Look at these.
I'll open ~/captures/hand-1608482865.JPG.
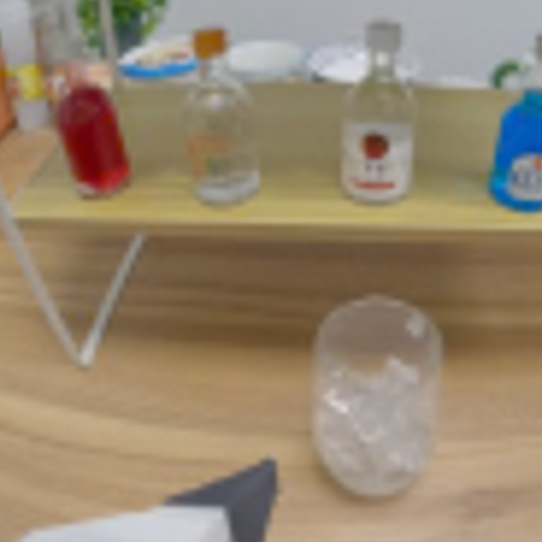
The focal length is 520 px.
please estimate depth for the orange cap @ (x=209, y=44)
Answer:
0.242 metres
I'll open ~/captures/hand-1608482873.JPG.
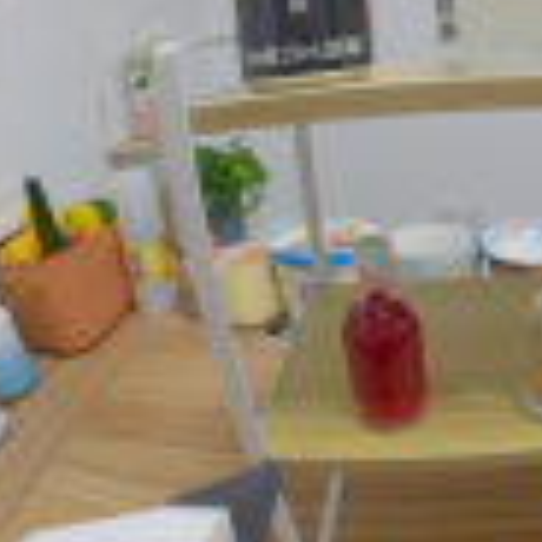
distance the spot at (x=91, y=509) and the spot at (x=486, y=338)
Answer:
0.386 metres
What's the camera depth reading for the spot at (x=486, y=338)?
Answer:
0.306 metres
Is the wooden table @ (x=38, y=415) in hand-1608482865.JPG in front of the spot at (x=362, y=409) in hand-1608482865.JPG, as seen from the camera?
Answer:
no
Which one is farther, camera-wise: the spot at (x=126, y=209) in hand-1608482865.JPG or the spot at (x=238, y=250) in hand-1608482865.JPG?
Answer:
the spot at (x=238, y=250) in hand-1608482865.JPG
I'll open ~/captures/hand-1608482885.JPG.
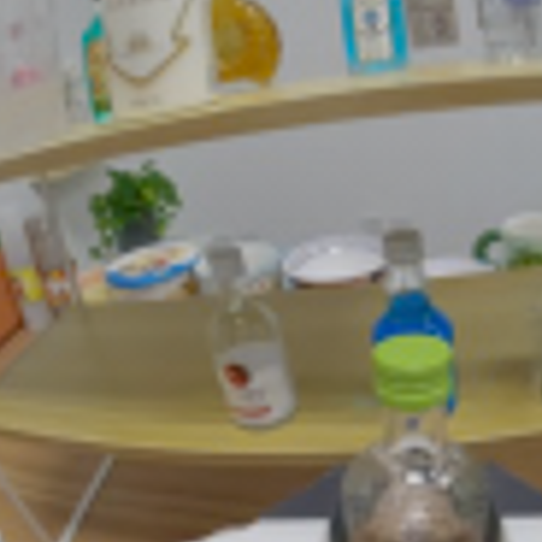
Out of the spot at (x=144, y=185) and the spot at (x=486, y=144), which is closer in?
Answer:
the spot at (x=144, y=185)
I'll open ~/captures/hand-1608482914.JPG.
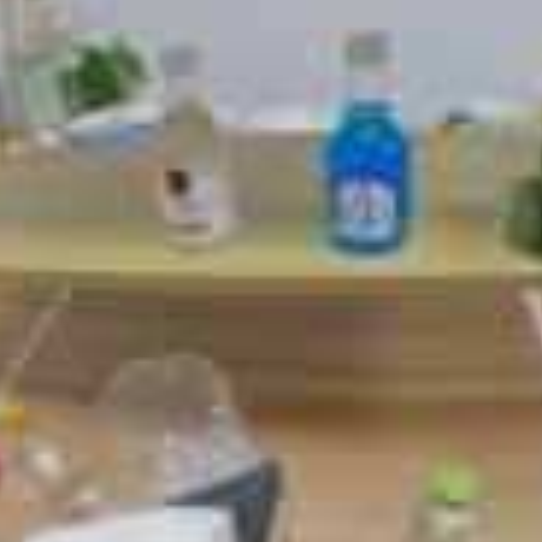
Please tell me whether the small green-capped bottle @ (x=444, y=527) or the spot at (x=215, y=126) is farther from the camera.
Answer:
the spot at (x=215, y=126)
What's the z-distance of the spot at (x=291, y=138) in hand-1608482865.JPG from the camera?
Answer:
0.347 metres
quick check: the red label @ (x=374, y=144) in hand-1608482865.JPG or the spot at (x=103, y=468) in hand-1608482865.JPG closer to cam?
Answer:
the red label @ (x=374, y=144) in hand-1608482865.JPG
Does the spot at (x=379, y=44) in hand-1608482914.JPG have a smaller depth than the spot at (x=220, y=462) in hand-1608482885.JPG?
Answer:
yes
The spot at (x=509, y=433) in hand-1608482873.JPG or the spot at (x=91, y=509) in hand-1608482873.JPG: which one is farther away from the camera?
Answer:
the spot at (x=91, y=509) in hand-1608482873.JPG
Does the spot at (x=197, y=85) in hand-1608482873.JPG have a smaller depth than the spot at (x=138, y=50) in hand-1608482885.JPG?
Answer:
no
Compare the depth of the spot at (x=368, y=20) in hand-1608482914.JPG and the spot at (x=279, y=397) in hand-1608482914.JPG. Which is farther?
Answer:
the spot at (x=368, y=20) in hand-1608482914.JPG
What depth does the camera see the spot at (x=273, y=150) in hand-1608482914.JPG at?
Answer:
0.373 metres
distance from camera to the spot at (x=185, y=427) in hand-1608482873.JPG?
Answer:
0.532 metres
